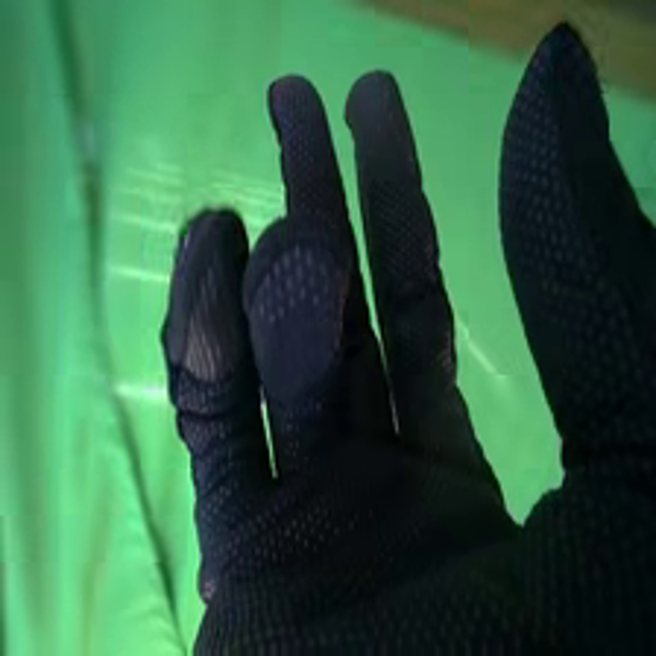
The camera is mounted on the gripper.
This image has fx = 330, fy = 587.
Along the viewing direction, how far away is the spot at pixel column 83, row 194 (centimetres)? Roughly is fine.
70cm.
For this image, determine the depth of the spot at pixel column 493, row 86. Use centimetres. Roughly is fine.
77cm.
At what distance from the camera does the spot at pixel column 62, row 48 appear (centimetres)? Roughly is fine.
65cm.
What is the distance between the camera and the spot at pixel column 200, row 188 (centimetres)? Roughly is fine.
73cm.
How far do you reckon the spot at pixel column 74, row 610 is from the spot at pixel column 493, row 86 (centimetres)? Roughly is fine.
128cm.
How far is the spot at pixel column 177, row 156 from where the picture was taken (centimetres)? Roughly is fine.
71cm.
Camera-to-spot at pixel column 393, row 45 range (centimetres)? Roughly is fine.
72cm.
